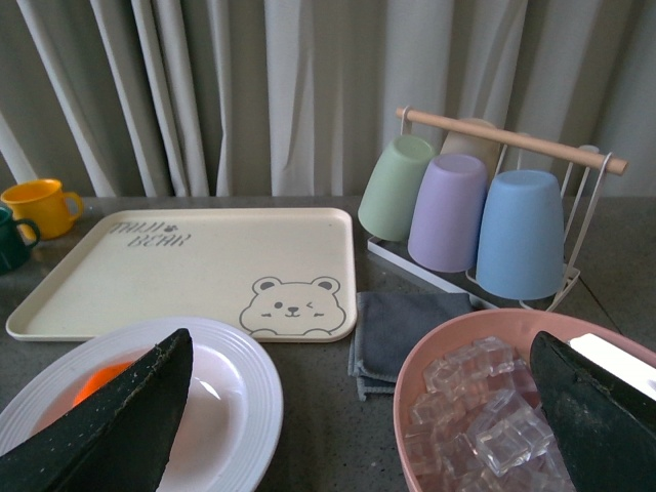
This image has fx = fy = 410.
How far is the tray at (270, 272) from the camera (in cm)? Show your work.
Real size ≈ 38.1 cm
Edges: (48, 275), (354, 275)
Apparent size = 354 − 48 = 306 px
Depth = focal length × real size / apparent size = 410 × 38.1 / 306 = 51.0 cm
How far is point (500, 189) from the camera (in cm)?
35.7
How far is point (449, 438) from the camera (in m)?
0.277
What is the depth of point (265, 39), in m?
0.563
